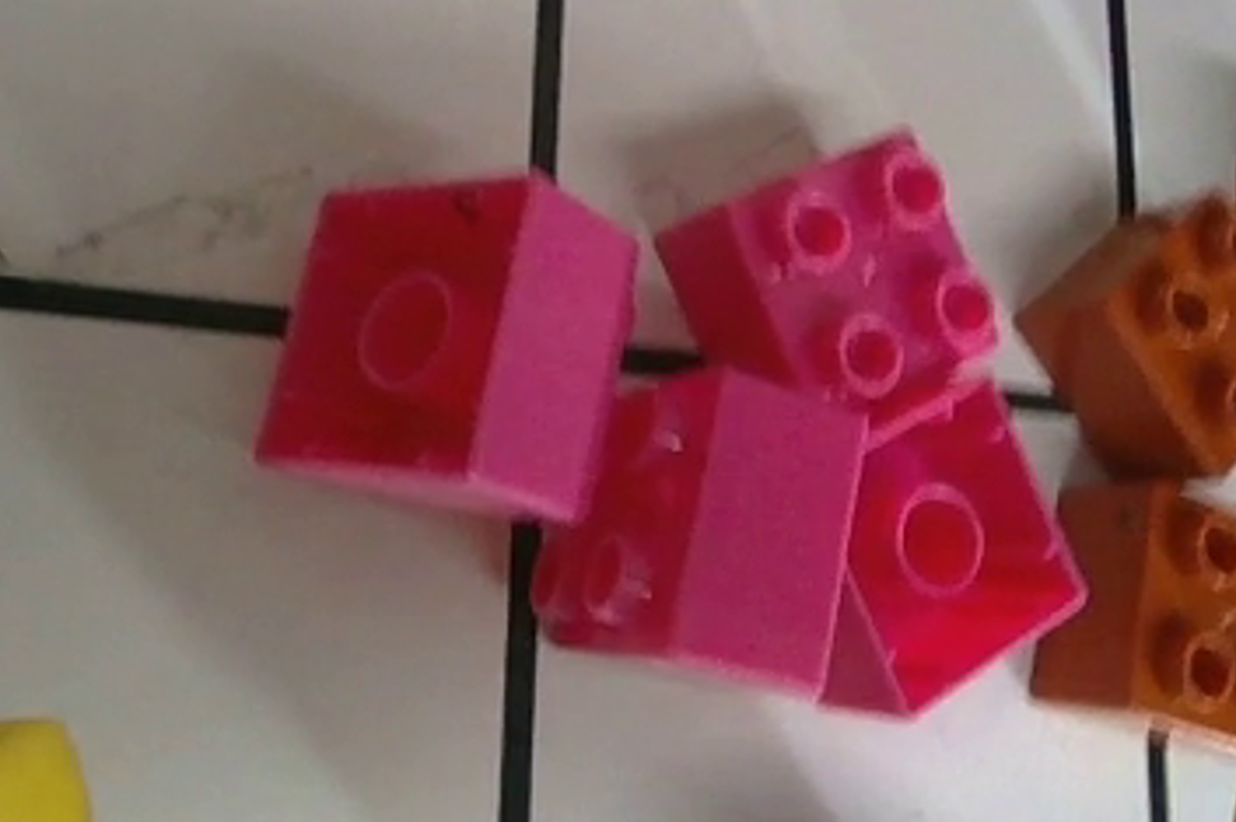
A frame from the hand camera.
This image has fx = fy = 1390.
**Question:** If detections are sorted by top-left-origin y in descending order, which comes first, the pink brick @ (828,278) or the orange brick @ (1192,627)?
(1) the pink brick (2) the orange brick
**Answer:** (2) the orange brick

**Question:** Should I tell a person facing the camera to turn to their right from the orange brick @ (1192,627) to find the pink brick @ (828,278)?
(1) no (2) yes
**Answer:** (2) yes

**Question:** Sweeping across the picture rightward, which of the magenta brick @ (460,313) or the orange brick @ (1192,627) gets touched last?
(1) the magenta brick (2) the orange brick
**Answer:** (2) the orange brick

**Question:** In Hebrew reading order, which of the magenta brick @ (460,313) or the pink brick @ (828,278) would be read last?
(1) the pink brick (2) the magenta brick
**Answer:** (2) the magenta brick

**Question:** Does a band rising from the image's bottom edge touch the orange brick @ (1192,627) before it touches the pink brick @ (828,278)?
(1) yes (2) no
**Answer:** (1) yes

